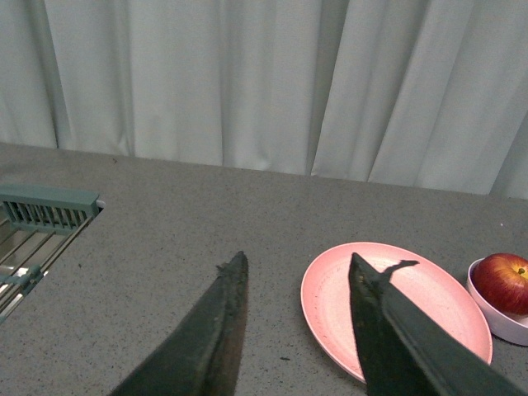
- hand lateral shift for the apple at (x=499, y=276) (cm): right: 29
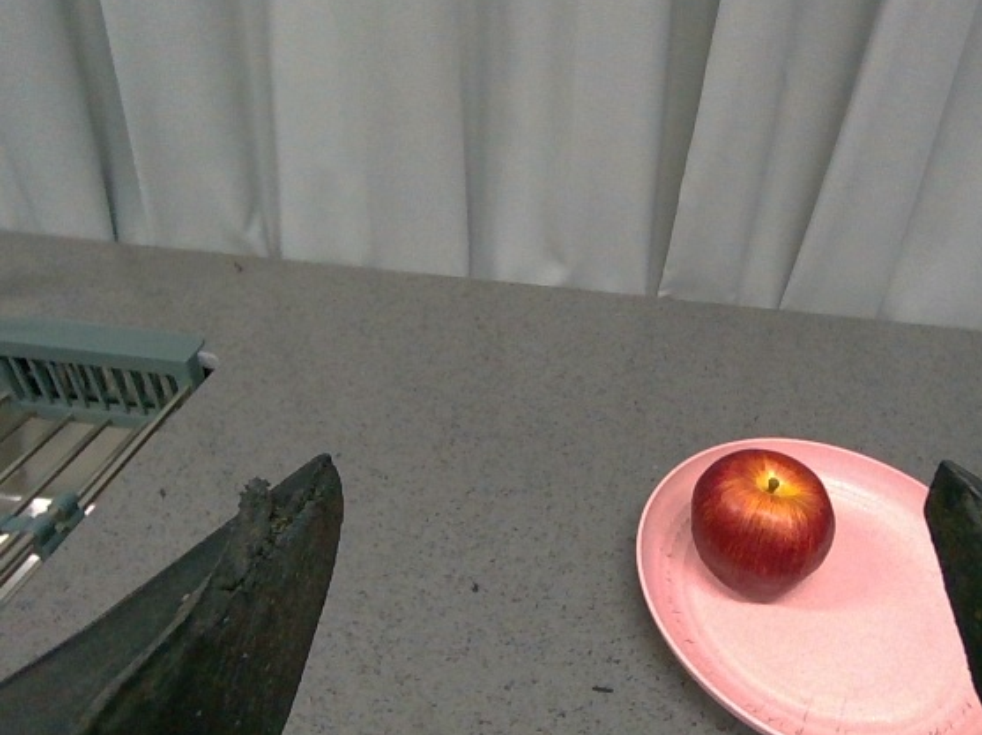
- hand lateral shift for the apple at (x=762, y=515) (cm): right: 10
